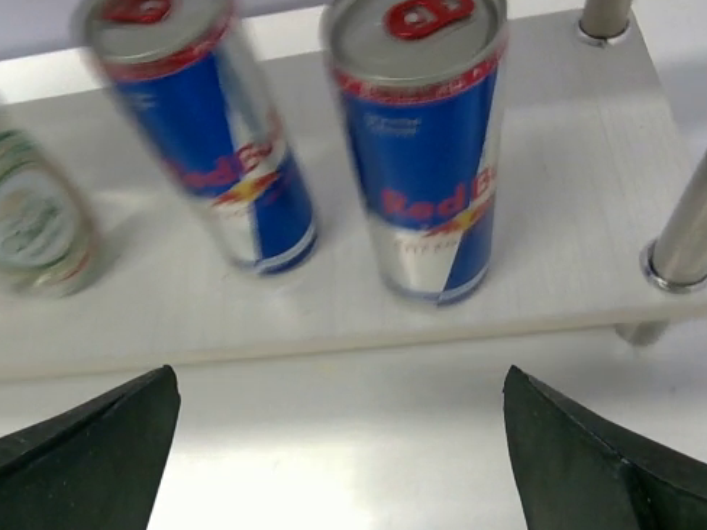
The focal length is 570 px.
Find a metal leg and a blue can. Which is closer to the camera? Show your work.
Metal leg: at (604, 19), depth ≈ 30.8 cm
Blue can: at (161, 28), depth ≈ 17.4 cm
Comparison: 17.4 < 30.8
Closer to the camera: blue can
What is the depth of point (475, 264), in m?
0.238
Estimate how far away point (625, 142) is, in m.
0.286
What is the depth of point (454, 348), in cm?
32.2
